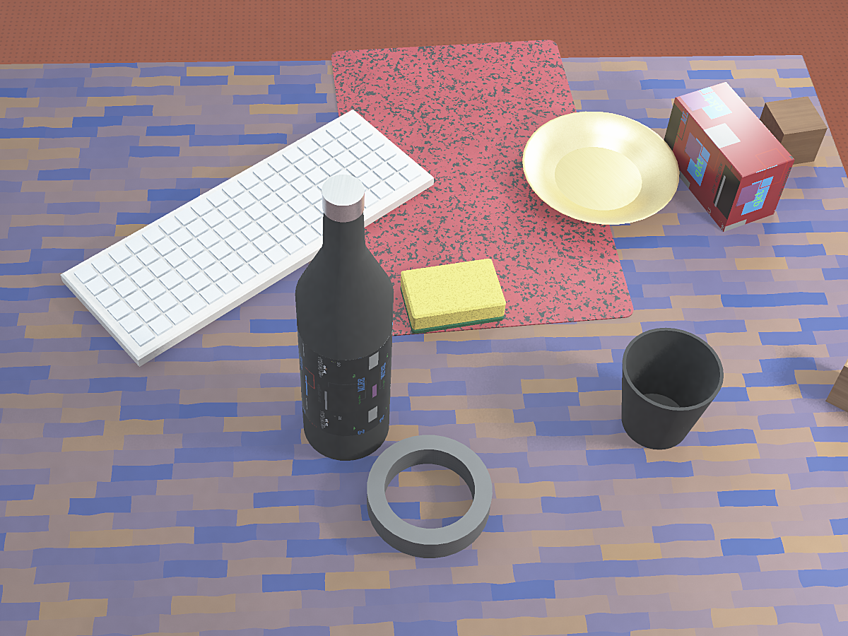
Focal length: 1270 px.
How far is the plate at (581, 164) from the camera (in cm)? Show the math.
True span ≈ 16.0 cm
Edge pixels: (523, 157), (679, 178)
Span in pixels = sqrt((679 - 523)^2 + (178 - 157)^2) = 157 px
Depth = focal length * true span / span in pixels = 1270 * 16.0 / 157 = 129.4 cm
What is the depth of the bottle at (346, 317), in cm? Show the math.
True span ≈ 7.3 cm
Edge pixels: (297, 317), (392, 317)
Span in pixels = 392 - 297 = 95 px
Depth = focal length * true span / span in pixels = 1270 * 7.3 / 95 = 97.6 cm
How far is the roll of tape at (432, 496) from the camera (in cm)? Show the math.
True span ≈ 10.4 cm
Edge pixels: (367, 496), (491, 496)
Span in pixels = 491 - 367 = 124 px
Depth = focal length * true span / span in pixels = 1270 * 10.4 / 124 = 106.5 cm
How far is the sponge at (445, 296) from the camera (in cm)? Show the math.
True span ≈ 9.1 cm
Edge pixels: (404, 303), (500, 288)
Span in pixels = sqrt((500 - 404)^2 + (303 - 288)^2) = 97 px
Depth = focal length * true span / span in pixels = 1270 * 9.1 / 97 = 119.1 cm
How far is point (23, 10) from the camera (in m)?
2.603
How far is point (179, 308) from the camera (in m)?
1.171
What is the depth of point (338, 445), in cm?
108.0
